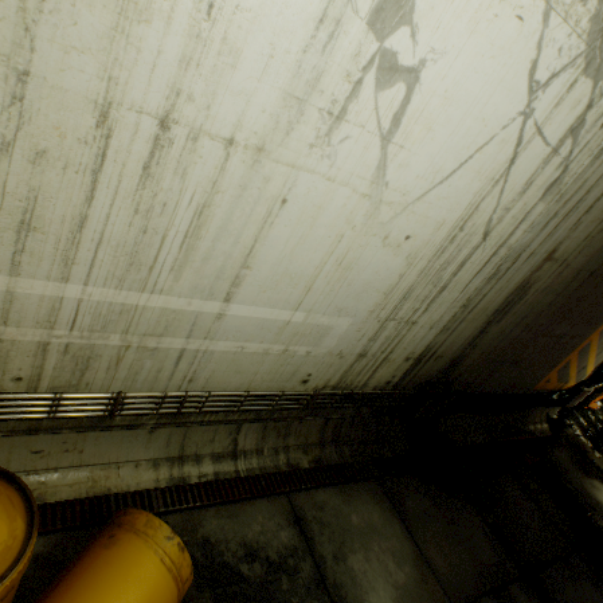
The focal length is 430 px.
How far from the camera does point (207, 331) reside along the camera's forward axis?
3.62 metres

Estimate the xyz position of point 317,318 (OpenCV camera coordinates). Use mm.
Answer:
(136, 155, 4185)

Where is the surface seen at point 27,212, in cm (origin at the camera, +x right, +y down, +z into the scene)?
(-159, -51, 231)

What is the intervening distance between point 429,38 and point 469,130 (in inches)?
35.9

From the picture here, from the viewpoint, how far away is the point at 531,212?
456 cm

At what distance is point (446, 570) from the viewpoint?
5320 millimetres

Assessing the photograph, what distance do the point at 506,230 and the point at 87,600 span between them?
184 inches

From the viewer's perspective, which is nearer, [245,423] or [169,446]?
[169,446]

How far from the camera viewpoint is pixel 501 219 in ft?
14.5

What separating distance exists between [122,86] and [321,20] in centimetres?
117

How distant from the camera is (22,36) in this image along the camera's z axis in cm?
179

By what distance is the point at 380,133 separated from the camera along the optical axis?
307cm

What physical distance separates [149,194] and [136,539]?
2.38 meters

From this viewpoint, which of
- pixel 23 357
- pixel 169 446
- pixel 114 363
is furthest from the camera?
pixel 169 446

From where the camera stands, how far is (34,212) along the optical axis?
232 centimetres

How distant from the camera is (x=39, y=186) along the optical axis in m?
2.24

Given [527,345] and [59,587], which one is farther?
[527,345]

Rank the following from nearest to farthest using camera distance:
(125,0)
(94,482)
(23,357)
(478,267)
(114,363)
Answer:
(125,0), (23,357), (114,363), (94,482), (478,267)

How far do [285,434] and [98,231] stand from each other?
141 inches

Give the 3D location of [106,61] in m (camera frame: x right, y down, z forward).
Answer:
(-0.98, -1.21, 2.01)

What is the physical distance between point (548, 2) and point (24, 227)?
3692mm

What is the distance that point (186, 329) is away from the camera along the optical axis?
3497 millimetres
